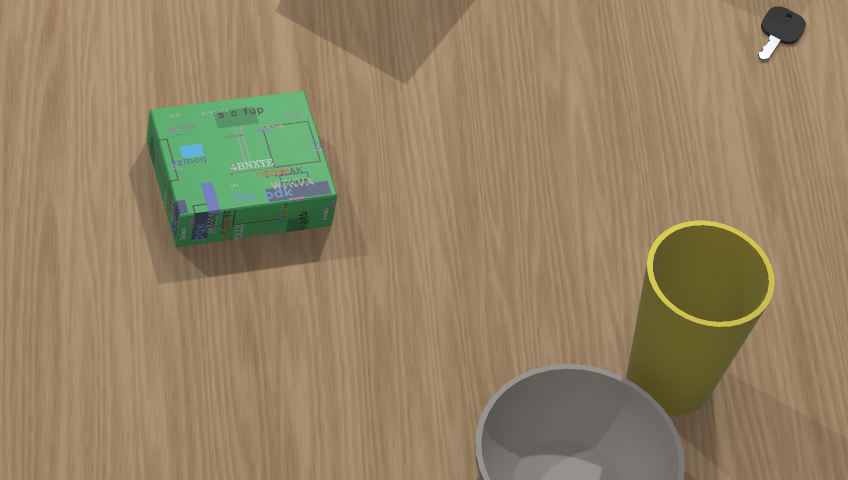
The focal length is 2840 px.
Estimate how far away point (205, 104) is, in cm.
155.6
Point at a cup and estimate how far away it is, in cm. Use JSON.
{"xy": [704, 289], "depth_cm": 150.2}
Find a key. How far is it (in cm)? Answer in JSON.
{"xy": [780, 29], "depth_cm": 168.7}
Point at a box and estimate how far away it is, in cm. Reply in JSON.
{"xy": [240, 168], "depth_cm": 153.4}
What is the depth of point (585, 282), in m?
1.56
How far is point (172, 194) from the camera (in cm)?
152.0
